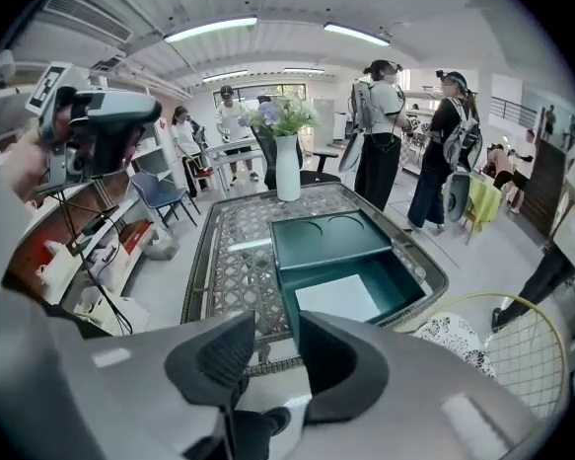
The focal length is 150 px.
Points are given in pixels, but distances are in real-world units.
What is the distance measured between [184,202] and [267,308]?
2576 mm

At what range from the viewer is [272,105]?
367mm

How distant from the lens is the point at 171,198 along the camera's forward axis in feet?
4.44

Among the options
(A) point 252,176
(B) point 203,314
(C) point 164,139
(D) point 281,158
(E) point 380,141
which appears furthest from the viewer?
(A) point 252,176

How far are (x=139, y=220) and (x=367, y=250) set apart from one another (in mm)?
2264

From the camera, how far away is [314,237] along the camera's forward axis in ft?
0.99

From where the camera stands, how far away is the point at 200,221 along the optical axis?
171.4cm

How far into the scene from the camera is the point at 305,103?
35.7 cm

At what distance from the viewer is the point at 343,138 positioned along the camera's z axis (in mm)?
5438

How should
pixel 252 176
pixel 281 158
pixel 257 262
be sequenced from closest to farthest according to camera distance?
1. pixel 257 262
2. pixel 281 158
3. pixel 252 176

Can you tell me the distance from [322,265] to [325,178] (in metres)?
1.15

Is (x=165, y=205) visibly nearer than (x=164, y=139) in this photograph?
Yes

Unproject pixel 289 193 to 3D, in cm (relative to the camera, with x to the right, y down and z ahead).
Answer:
(0.8, -13.7, 55.8)

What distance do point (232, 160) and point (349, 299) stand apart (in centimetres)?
212.7

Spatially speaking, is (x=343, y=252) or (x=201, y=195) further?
(x=201, y=195)

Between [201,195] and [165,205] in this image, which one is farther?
[201,195]

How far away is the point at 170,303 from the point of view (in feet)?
2.89

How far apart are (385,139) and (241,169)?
119.54 inches

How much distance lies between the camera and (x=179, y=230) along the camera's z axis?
1.60 m

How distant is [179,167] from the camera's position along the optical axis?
222.3 cm

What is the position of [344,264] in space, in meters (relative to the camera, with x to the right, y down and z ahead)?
(0.113, 0.066, 0.279)

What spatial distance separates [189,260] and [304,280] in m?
1.36

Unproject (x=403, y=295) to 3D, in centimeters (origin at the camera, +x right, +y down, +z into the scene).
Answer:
(23.7, 12.8, 24.4)
